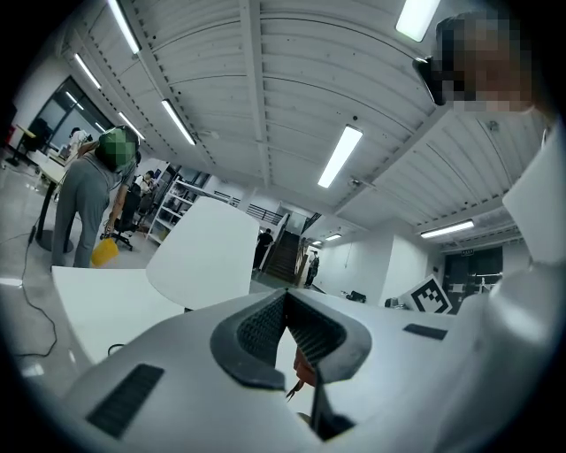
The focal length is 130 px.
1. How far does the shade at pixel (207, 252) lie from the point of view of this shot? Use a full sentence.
Measured from the camera, the shade at pixel (207, 252) is 20 cm away.
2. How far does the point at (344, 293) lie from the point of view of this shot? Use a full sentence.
Measured from the camera, the point at (344, 293) is 326 cm away.
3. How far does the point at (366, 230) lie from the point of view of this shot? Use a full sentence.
Measured from the camera, the point at (366, 230) is 363 cm away.
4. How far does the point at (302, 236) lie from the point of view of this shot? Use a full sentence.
Measured from the camera, the point at (302, 236) is 520 cm away.
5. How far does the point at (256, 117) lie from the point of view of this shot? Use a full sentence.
Measured from the camera, the point at (256, 117) is 161 cm away.
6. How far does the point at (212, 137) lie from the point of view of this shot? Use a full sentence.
Measured from the camera, the point at (212, 137) is 261 cm away.
